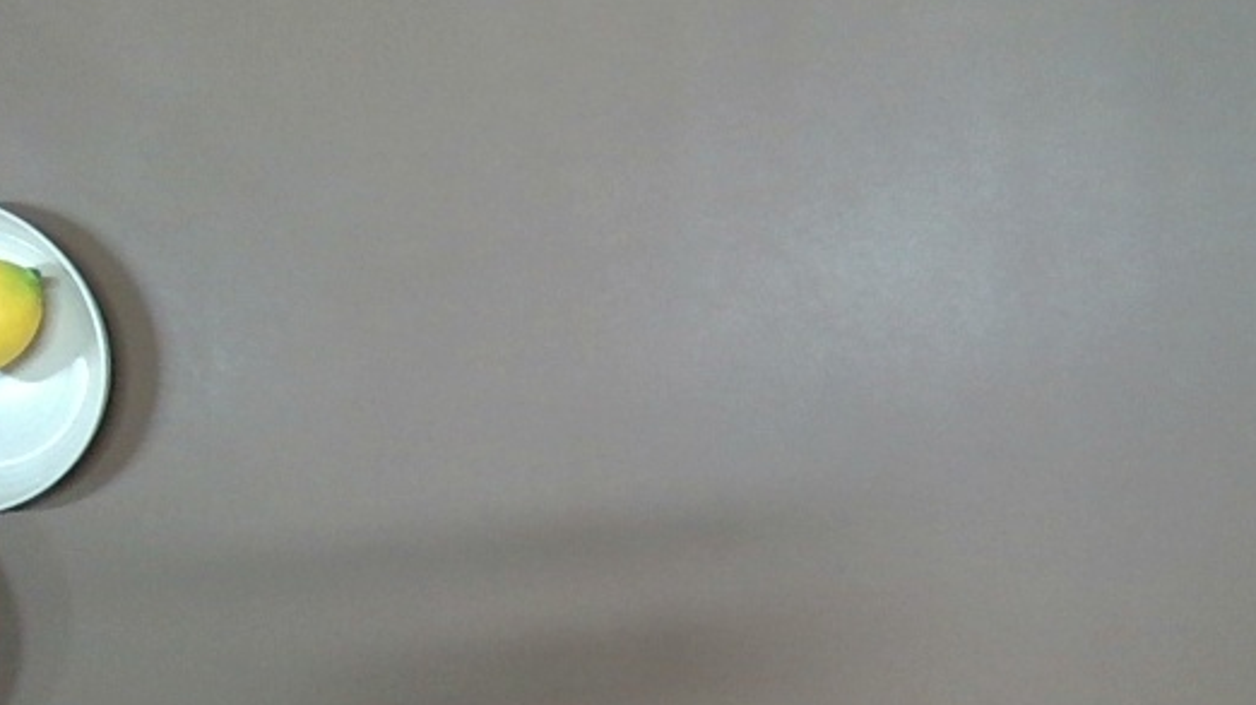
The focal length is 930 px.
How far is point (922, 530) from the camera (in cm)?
59.3
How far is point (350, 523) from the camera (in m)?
0.602
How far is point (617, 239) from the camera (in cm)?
58.0
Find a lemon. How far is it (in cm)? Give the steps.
Location: (1, 287)
Opposite edges: (4, 263), (4, 366)
Size in pixels = 366 - 263 = 103 px
Physical size ≈ 6.2 cm
Distance = focal length · physical size / size in pixels = 930 · 6.2 / 103 = 56.0 cm
